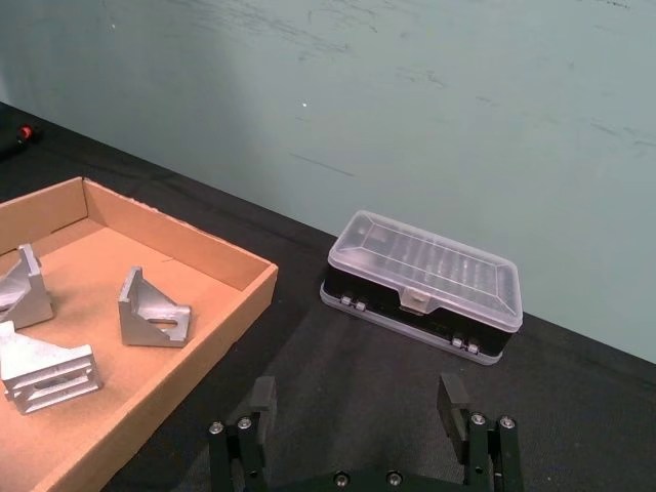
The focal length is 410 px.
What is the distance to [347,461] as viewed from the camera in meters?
0.234

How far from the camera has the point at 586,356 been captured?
0.350m

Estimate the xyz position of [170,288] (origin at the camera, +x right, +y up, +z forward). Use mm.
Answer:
(-123, -33, 318)

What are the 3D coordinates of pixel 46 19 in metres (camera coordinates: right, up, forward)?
(-0.551, 0.446, 0.786)

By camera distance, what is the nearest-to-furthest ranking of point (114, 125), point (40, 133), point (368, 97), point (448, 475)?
point (448, 475) → point (40, 133) → point (368, 97) → point (114, 125)

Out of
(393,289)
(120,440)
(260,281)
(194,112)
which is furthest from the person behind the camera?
(194,112)

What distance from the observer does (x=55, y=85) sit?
85.5 cm

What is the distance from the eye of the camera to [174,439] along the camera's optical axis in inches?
8.79

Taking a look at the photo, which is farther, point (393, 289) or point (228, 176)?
point (228, 176)

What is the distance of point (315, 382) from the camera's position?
27.5 centimetres

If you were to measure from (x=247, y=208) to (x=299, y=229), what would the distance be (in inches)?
2.49

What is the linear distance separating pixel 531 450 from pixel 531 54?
46.1 cm

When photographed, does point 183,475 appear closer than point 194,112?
Yes

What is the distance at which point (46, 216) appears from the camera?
32.9 cm

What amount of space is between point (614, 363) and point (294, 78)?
560 mm

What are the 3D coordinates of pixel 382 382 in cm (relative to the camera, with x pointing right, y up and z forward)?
(3.9, -9.7, 28.6)

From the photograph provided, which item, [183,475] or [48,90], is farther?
[48,90]

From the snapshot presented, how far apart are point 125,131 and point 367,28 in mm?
555

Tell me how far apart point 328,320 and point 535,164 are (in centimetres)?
41.0

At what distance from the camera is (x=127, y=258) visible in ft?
1.097

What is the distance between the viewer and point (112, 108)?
823 millimetres

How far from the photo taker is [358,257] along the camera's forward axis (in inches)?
12.71

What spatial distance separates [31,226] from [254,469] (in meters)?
0.306
